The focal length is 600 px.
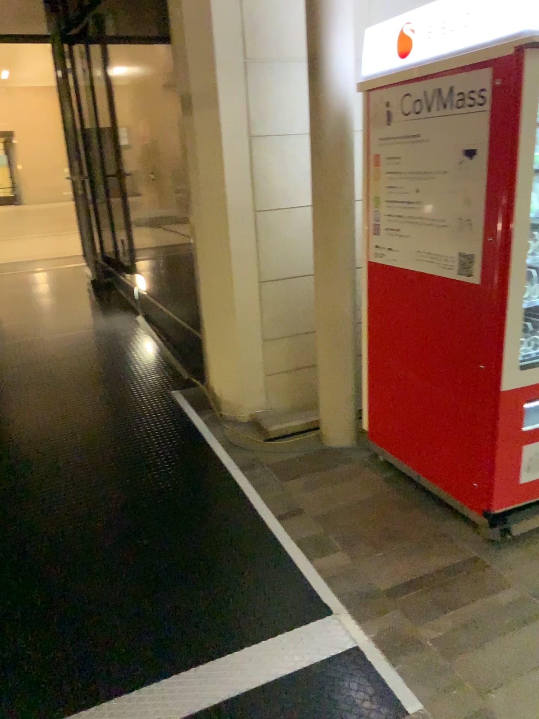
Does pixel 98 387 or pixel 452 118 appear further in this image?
pixel 98 387

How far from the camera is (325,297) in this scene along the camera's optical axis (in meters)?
3.06

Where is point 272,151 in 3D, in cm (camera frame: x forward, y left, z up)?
(333, -2, 112)

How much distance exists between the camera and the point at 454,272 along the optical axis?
2340 millimetres

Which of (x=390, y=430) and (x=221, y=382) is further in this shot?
(x=221, y=382)

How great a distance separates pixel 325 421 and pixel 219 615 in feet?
4.67

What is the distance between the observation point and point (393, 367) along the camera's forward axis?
9.37ft

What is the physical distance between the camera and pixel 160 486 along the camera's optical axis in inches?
111

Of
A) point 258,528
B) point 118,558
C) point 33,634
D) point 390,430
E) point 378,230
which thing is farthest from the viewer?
point 390,430

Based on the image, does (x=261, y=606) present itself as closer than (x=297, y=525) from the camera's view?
Yes

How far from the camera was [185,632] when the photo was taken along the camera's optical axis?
6.52ft

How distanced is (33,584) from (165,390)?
5.72ft

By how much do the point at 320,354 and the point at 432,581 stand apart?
1.31 m

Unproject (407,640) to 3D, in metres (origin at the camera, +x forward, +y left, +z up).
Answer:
(1.95, -0.46, -0.95)

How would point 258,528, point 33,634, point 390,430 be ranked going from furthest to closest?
point 390,430 → point 258,528 → point 33,634

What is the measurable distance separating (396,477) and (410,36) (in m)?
1.96

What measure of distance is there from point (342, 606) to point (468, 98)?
1847 mm

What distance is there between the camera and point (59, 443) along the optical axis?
321 centimetres

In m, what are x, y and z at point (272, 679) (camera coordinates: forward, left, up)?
(1.80, -0.01, -0.99)

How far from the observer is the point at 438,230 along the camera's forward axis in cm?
238

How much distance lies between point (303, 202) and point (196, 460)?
1599mm

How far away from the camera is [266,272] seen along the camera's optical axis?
3.50 m

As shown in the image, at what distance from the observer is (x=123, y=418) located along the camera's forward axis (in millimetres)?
3467
